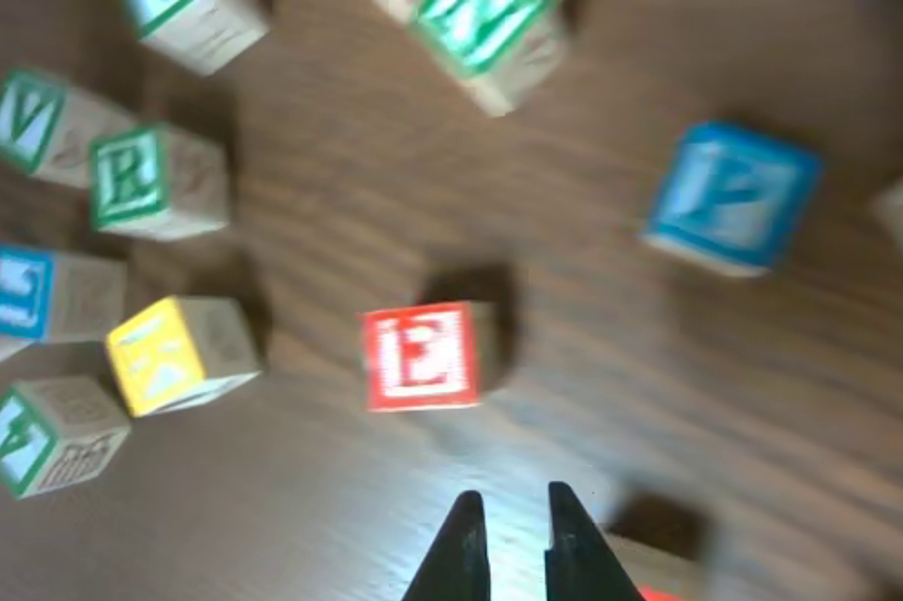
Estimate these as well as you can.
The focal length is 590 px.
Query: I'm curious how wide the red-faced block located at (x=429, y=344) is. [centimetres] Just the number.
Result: 3.9
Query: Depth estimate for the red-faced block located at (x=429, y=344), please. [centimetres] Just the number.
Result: 16.5
